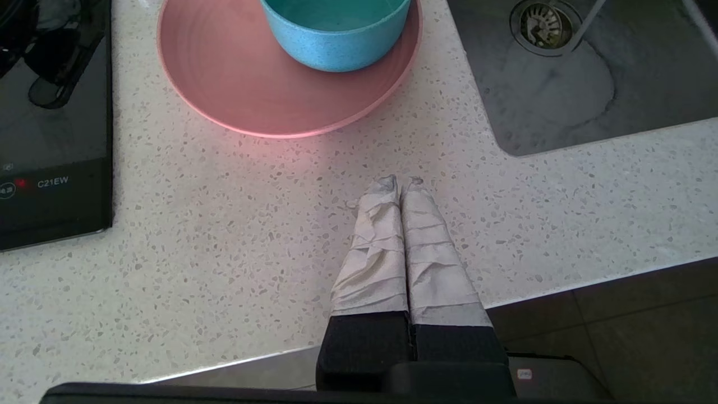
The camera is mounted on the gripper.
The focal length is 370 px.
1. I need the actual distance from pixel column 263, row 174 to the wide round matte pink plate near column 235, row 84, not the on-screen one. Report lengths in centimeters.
About 7.7cm.
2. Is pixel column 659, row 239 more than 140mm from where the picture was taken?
yes
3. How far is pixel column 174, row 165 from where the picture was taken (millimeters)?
280mm from the camera.
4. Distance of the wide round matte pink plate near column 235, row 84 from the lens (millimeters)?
Somewhere near 288mm.
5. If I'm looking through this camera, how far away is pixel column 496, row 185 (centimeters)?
Pixel column 496, row 185 sits about 28.0cm away.
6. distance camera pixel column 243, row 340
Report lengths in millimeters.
Estimated at 244mm.
